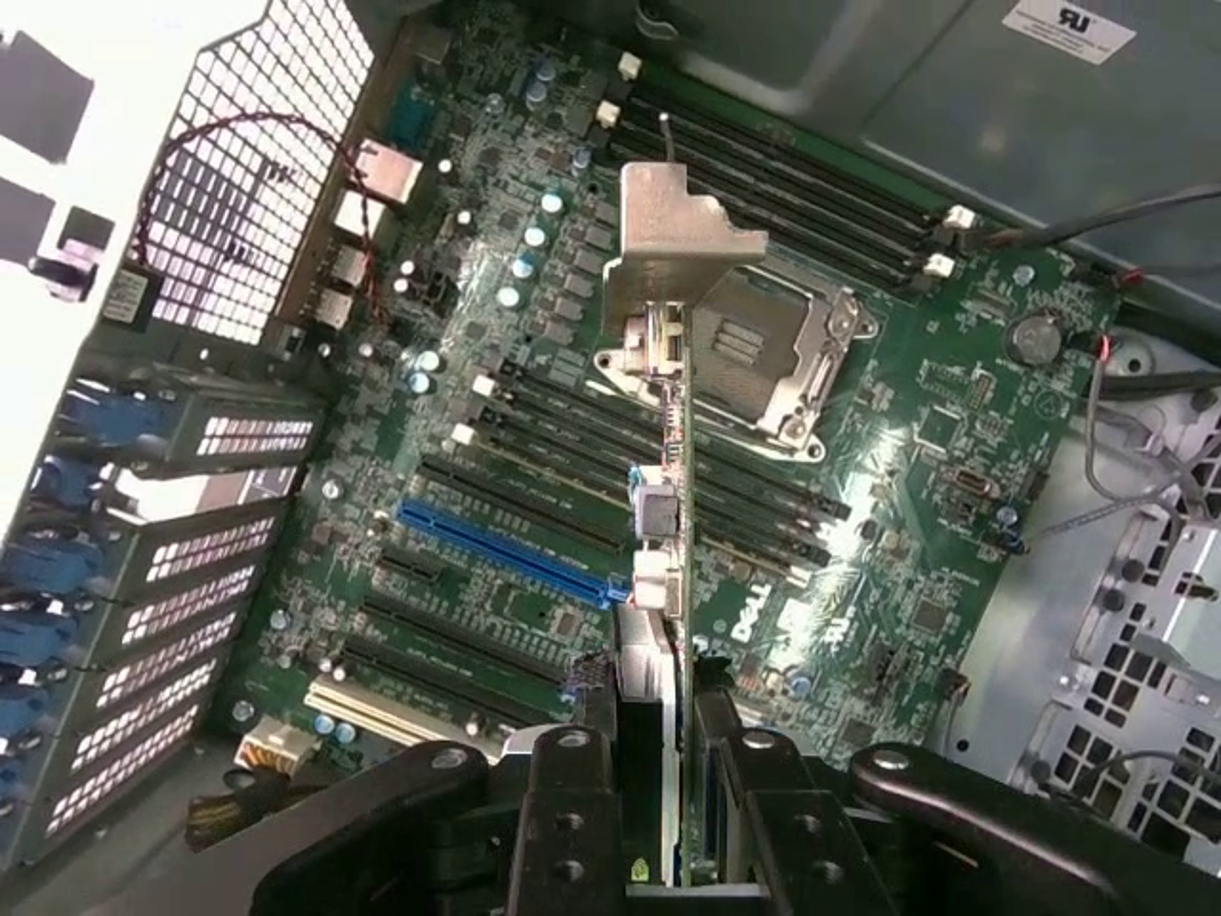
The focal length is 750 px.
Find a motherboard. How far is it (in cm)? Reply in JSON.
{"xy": [891, 376], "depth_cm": 31.0}
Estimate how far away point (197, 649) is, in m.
0.274
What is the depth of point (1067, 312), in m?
0.312
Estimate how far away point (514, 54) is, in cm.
30.1
